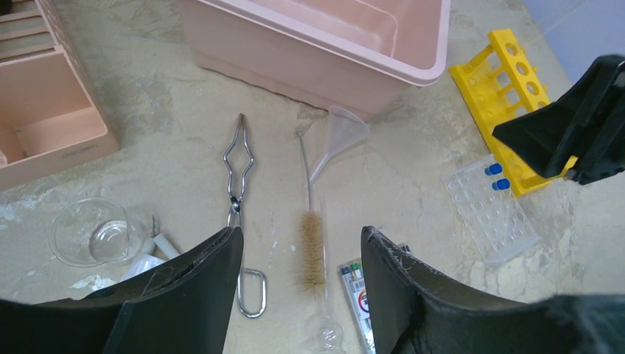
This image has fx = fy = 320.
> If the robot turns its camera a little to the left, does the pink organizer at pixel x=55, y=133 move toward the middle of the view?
yes
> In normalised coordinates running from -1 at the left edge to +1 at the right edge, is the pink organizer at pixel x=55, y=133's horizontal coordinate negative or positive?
negative
